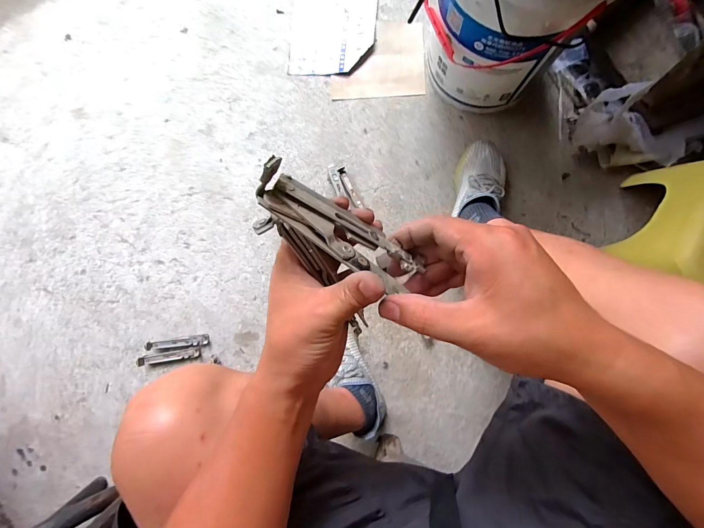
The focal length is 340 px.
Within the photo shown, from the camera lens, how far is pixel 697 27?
702 millimetres

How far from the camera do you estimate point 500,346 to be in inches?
8.35

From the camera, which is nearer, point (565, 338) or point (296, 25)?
point (565, 338)

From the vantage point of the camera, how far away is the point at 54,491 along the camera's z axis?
2.659 ft

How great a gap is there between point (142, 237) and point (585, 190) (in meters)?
1.072

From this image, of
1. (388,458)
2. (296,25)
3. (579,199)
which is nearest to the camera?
(388,458)

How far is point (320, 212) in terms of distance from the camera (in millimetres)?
250

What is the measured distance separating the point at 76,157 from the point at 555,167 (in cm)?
121.2

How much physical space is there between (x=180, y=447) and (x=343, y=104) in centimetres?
78.8

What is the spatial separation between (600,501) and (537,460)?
5.9 cm

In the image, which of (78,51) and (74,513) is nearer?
(74,513)

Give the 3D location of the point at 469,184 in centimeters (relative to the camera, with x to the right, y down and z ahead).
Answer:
(24.4, -16.6, 70.5)

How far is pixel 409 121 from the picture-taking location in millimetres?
825

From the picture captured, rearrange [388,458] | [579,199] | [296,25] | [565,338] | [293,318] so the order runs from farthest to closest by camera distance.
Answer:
[296,25] → [579,199] → [388,458] → [293,318] → [565,338]

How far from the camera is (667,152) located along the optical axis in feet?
2.317

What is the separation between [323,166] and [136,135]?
1.654ft

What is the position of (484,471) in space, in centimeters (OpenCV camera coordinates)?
(15.5, 24.3, 39.7)

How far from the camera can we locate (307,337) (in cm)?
25.0

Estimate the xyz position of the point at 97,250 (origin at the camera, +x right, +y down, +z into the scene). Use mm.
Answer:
(-648, -34, 861)

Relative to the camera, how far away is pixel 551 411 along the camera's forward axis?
1.139 feet

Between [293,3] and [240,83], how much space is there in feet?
0.819

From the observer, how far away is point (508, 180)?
2.618 feet
